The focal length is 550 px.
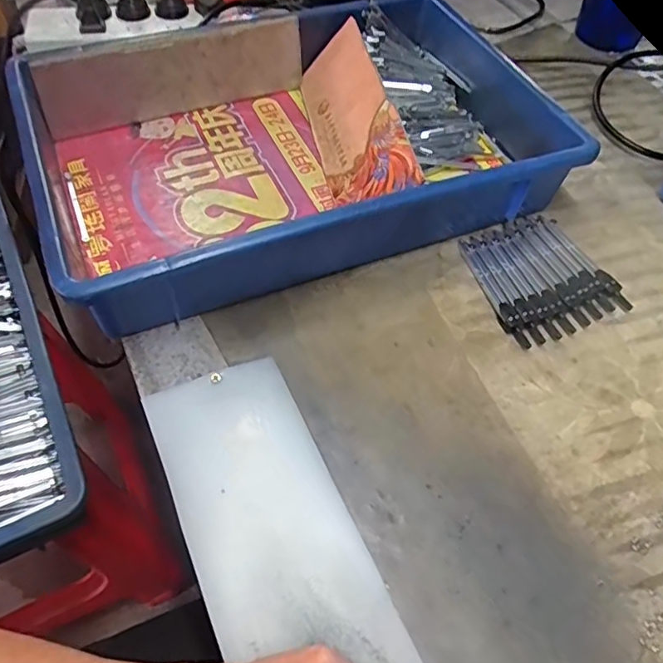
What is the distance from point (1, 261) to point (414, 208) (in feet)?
1.49

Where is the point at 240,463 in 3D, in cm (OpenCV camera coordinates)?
(-5.6, 8.2, 34.2)

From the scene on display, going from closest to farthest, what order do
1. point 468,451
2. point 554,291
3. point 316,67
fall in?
point 468,451
point 554,291
point 316,67

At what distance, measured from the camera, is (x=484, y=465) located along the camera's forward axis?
0.36 m

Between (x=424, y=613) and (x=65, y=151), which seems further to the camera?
(x=65, y=151)

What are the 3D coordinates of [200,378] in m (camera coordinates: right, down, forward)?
(-0.090, 0.032, 0.378)

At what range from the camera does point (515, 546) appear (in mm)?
337

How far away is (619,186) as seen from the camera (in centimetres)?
52.9

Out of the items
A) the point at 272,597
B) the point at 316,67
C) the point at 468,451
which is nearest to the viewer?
the point at 272,597

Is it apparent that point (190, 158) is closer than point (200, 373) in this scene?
No

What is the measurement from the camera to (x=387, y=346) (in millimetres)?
412

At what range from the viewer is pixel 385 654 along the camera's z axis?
29.2cm

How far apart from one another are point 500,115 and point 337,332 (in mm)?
283

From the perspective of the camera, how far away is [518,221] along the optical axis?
489 mm

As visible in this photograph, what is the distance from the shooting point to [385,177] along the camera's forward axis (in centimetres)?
44.0

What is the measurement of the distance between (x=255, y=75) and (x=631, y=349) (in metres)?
0.42

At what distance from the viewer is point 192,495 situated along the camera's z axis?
33.0 cm

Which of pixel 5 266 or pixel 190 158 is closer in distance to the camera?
pixel 190 158

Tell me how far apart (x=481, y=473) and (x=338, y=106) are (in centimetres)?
34.5

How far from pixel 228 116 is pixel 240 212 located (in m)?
0.12

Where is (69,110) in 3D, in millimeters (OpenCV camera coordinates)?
(-224, -188, 472)

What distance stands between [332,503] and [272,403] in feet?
0.24

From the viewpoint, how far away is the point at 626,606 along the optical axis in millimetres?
322
